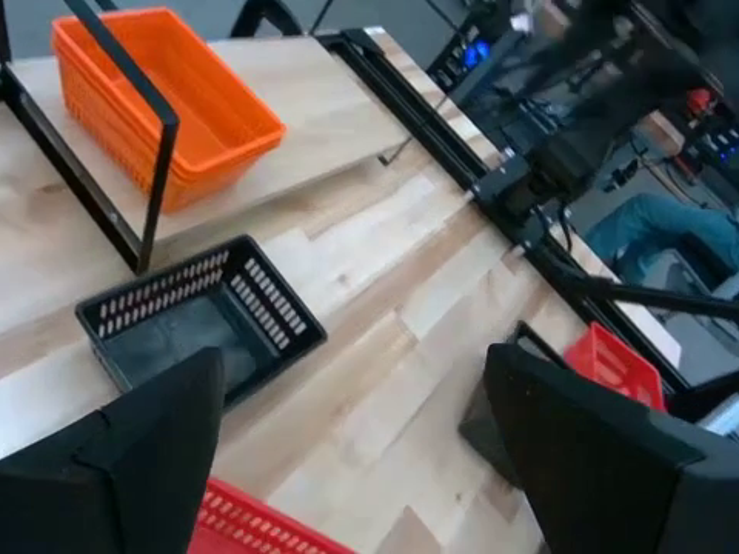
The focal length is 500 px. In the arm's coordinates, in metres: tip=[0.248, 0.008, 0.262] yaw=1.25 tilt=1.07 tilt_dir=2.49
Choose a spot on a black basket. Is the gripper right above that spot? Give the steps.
Black basket: pixel (203, 322)
Going straight down, the gripper lands at: (98, 543)
Error right in the image ≈ 0.045 m
Error up in the image ≈ 0.169 m
Image right, in the arm's axes = (cos(yaw), sin(yaw)) = (cos(1.25), sin(1.25)) = (0.315, 0.949)
Image up, in the arm's axes = (-sin(yaw), cos(yaw)) = (-0.949, 0.315)
Move = error right × image right + error up × image up = 0.045 × (0.315, 0.949) + 0.169 × (-0.949, 0.315) = (-0.146, 0.096) m
Goal = tip + move = (0.248, 0.008) + (-0.146, 0.096) = (0.102, 0.104) m
Length of the move = √((-0.146)² + 0.096²) = 0.175 m
Lined up (within 0.02 m)? 0.175 ≥ 0.02, so no
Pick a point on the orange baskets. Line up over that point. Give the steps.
Orange baskets: pixel (216, 111)
Going straight down, the gripper lands at: (98, 543)
Error right in the image ≈ 0.003 m
Error up in the image ≈ 0.326 m
Image right, in the arm's axes = (cos(yaw), sin(yaw)) = (cos(1.25), sin(1.25)) = (0.315, 0.949)
Image up, in the arm's axes = (-sin(yaw), cos(yaw)) = (-0.949, 0.315)
Move = error right × image right + error up × image up = 0.003 × (0.315, 0.949) + 0.326 × (-0.949, 0.315) = (-0.308, 0.106) m
Goal = tip + move = (0.248, 0.008) + (-0.308, 0.106) = (-0.060, 0.114) m
Length of the move = √((-0.308)² + 0.106²) = 0.326 m
Lined up before the move (within 0.02 m)? 0.326 ≥ 0.02, so no
